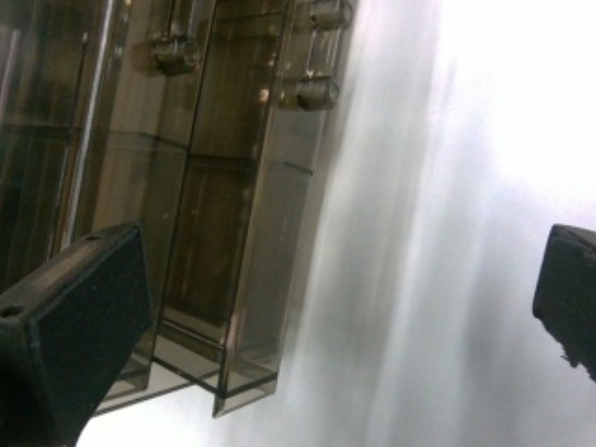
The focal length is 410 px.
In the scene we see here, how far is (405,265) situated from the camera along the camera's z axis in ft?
0.531

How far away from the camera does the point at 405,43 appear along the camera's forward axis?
16.8cm

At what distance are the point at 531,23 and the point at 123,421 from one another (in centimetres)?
29.7

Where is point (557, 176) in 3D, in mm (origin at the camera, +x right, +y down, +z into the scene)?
(88, -16, 135)

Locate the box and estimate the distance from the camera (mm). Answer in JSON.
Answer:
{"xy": [140, 168], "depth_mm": 113}

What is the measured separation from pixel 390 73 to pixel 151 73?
0.100m

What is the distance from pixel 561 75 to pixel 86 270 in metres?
0.154

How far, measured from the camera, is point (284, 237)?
167mm

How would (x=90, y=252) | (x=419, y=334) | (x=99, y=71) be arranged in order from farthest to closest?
1. (x=419, y=334)
2. (x=99, y=71)
3. (x=90, y=252)

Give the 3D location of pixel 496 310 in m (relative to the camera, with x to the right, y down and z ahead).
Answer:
(0.071, 0.031, 0.143)

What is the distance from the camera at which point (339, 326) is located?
17.6 centimetres

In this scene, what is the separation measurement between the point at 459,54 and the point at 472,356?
0.114 meters

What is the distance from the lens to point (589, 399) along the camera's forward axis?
12.6cm

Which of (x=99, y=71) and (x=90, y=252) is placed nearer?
(x=90, y=252)

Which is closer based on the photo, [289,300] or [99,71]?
[99,71]

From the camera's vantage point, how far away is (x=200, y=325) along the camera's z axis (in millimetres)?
148

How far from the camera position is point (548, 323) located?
0.291ft

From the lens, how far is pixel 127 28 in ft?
0.355
